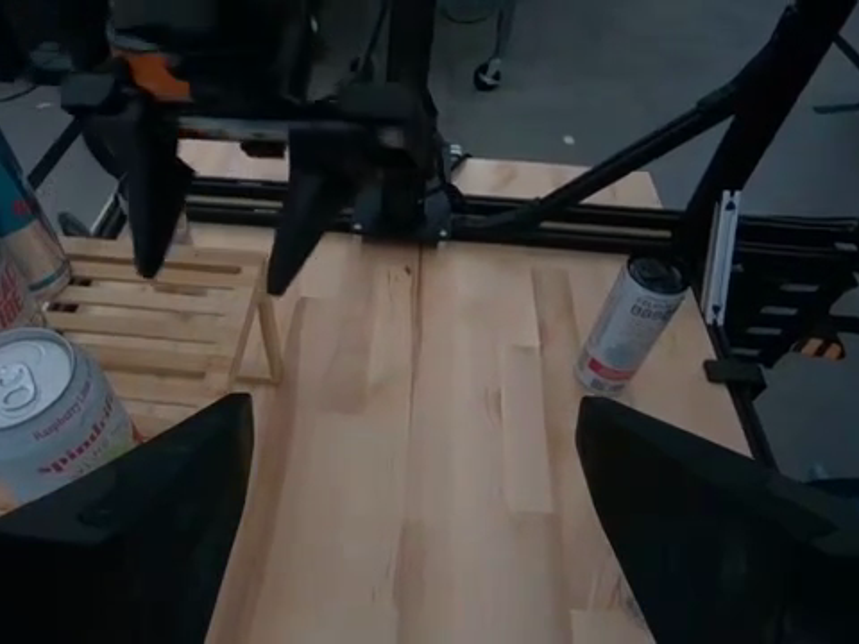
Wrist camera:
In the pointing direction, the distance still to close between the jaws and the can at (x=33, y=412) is 11.9 cm.
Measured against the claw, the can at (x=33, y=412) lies left.
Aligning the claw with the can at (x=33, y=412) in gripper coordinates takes 15.5 cm to the left and 6.1 cm down.
